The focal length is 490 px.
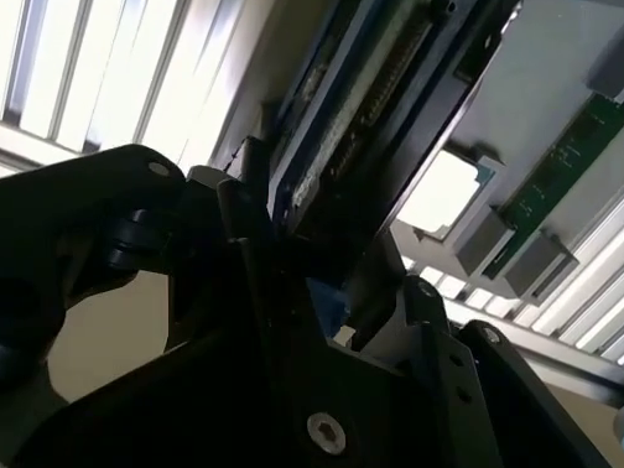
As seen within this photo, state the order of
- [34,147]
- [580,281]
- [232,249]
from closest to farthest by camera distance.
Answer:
[232,249] → [34,147] → [580,281]

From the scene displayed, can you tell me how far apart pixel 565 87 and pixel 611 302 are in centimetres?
16.3

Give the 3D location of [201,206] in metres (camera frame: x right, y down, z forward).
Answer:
(-0.024, -0.006, 0.106)

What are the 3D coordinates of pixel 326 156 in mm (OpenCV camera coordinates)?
(3, -16, 103)

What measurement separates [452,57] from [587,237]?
259 millimetres

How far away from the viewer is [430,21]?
3.28 inches

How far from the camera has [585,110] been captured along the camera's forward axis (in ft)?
0.81

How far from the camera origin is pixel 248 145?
139 millimetres

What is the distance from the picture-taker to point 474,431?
0.08 m

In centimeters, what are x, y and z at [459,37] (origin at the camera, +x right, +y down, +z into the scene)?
(2.6, -3.4, 8.5)

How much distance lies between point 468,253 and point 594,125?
0.291 ft

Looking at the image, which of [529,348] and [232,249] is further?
[529,348]

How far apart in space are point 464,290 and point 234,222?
248mm

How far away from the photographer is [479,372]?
105 millimetres

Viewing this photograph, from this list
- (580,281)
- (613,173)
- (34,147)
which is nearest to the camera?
(34,147)

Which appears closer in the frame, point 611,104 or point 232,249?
point 232,249

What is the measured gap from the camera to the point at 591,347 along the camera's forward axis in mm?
351

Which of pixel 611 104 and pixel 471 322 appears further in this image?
pixel 611 104

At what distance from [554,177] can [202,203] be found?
0.681 feet

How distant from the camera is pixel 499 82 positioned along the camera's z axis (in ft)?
0.79

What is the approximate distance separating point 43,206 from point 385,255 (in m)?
0.08

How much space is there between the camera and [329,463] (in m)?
0.06

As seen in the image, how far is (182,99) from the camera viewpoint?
23.8cm
